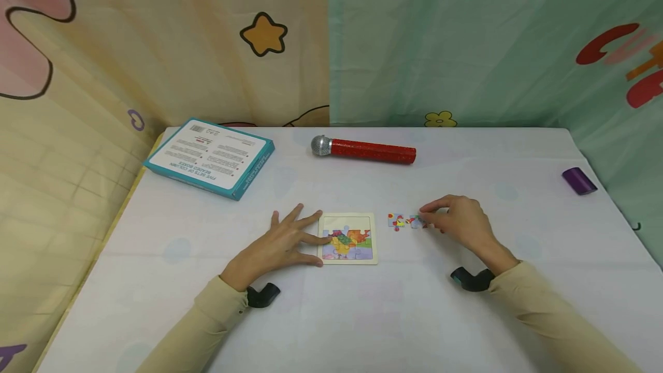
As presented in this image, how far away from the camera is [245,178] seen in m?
0.50

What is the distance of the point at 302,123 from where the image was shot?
66.2cm

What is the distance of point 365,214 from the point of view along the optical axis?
0.48 meters

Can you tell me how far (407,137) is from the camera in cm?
58.1

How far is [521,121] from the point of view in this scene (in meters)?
0.64

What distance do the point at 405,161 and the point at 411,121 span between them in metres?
0.20

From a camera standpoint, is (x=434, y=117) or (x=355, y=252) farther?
(x=434, y=117)

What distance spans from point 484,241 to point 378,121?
0.44 metres

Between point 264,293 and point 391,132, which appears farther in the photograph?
point 391,132

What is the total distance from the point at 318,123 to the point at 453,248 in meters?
0.45

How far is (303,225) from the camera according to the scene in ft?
1.43

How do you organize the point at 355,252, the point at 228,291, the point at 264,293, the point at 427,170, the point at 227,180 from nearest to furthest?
the point at 228,291 → the point at 264,293 → the point at 355,252 → the point at 227,180 → the point at 427,170

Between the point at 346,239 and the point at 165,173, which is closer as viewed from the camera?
the point at 346,239

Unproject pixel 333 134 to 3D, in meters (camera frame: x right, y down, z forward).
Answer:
(0.000, -0.143, 0.587)

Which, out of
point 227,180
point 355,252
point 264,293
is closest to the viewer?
point 264,293

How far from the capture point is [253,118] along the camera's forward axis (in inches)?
25.88

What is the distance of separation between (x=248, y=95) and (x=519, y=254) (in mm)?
682

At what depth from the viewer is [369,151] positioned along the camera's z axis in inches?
21.44

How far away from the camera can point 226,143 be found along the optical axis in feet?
1.78

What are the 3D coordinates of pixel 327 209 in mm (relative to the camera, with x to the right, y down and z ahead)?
(-13, 52, 489)

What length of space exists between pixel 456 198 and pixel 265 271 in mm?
327

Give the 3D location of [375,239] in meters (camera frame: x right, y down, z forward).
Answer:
(0.079, 0.110, 0.454)

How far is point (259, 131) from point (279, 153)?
0.359ft
